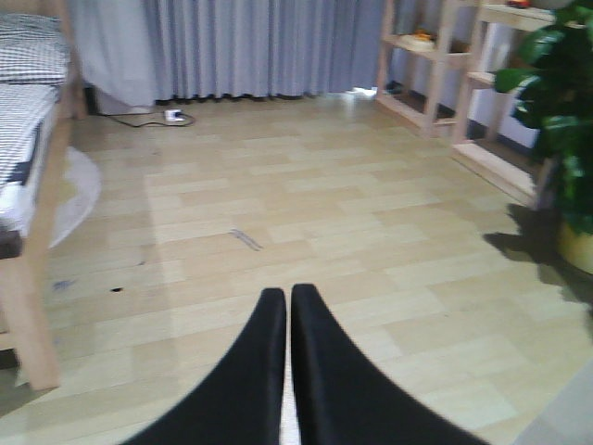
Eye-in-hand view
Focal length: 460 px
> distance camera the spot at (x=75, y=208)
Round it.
192 cm
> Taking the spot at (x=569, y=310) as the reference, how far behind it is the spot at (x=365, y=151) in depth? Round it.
110 cm
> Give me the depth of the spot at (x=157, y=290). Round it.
151 cm
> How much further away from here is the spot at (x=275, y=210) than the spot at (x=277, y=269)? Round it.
35 cm
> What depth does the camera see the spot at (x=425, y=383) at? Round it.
125 cm
